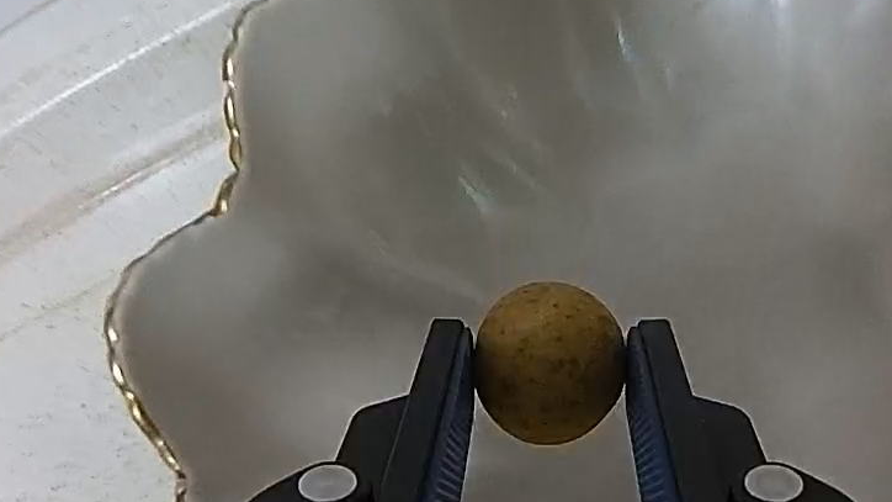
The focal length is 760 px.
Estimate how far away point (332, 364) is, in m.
0.15
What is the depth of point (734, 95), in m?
0.20
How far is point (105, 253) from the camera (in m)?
0.20
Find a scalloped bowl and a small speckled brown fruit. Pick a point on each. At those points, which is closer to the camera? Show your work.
Scalloped bowl: pixel (758, 86), depth ≈ 20.2 cm
Small speckled brown fruit: pixel (546, 343), depth ≈ 11.5 cm
Comparison: 11.5 < 20.2
Closer to the camera: small speckled brown fruit
